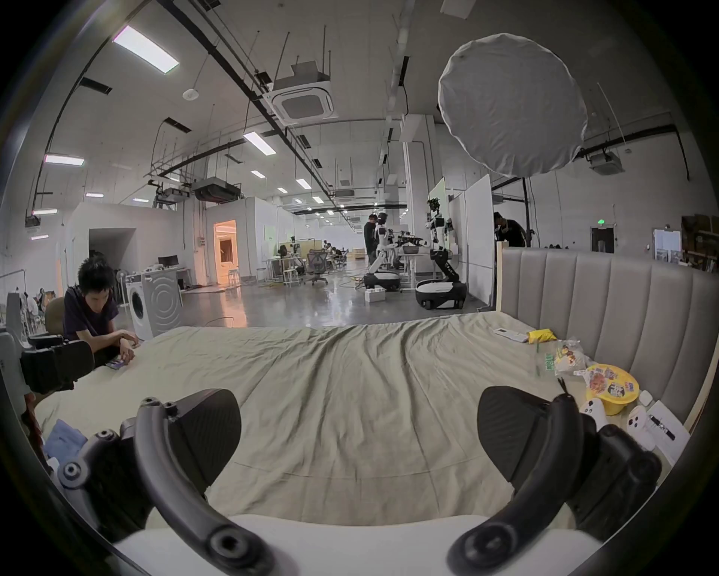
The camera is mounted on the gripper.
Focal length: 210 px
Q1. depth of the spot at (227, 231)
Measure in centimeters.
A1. Around 660.0 cm.

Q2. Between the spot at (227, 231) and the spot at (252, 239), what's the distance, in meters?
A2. Around 1.248 m.

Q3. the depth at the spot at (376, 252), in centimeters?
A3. Around 428.1 cm.

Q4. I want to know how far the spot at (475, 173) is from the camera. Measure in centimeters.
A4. Around 594.8 cm.

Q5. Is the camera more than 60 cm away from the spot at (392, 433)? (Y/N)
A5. N.

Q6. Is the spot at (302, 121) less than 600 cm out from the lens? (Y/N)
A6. Y.

